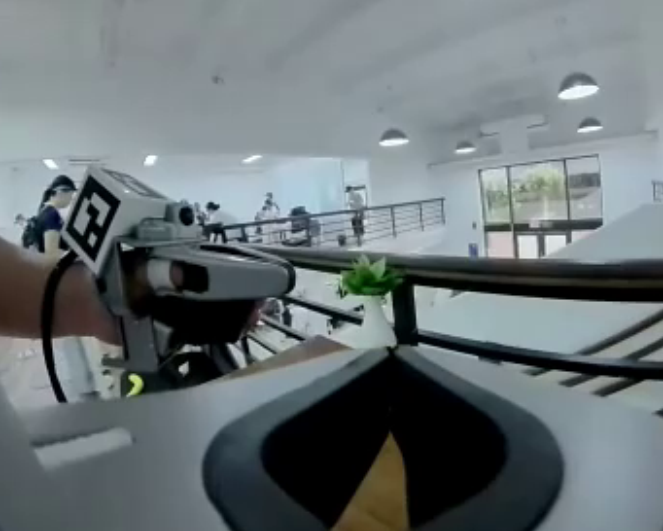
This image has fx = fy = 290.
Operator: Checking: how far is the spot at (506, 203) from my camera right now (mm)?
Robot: About 4840 mm
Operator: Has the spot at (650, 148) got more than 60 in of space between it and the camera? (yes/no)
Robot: Yes
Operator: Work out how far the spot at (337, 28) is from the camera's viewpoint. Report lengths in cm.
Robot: About 259.4 cm
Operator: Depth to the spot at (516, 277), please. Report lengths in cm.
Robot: About 48.5 cm
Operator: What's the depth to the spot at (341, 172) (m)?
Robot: About 5.554 m
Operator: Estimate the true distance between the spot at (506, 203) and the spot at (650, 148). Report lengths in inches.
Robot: About 109.7 in
